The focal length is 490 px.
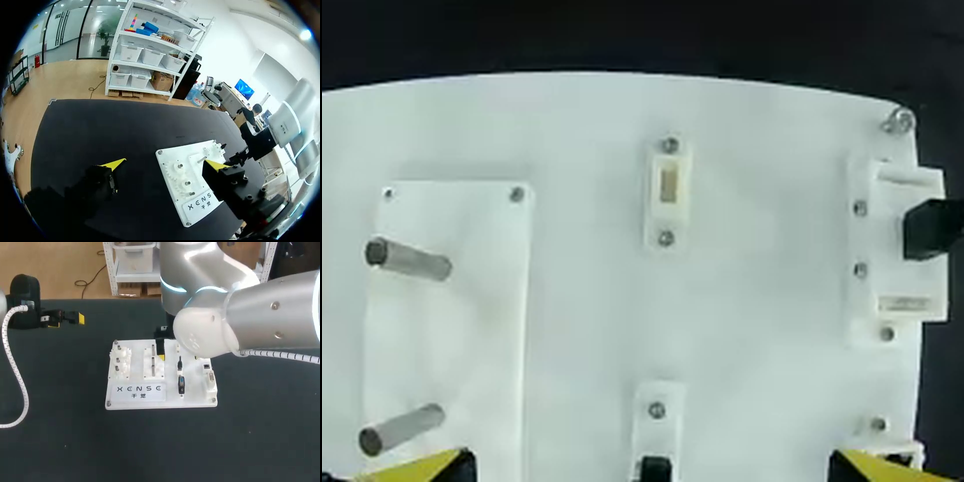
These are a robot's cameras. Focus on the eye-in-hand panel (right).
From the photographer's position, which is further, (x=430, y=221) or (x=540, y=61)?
(x=540, y=61)

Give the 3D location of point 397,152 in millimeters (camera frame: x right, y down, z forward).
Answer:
(-94, -36, 169)

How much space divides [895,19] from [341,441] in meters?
0.29

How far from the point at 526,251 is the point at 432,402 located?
61mm

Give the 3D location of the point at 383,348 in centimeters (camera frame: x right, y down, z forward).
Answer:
(-9.2, 3.6, 15.3)

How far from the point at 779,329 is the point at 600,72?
0.361 ft

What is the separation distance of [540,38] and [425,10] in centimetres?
6.2

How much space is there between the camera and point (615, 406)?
0.15 meters

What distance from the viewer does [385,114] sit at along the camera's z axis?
0.565 feet

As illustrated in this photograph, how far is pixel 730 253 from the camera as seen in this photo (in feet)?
0.52

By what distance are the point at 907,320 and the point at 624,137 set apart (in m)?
0.11

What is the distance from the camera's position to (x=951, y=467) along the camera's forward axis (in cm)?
15.2

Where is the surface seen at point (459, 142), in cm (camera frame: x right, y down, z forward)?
(-6.7, -3.7, 16.9)

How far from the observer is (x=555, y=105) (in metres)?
0.17

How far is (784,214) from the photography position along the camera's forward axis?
0.16 meters

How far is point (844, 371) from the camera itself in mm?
152

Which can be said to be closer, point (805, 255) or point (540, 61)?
point (805, 255)

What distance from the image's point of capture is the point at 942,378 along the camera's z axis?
0.518ft

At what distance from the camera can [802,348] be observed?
6.05 inches

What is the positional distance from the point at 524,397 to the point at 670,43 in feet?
0.46

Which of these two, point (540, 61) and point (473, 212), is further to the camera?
point (540, 61)
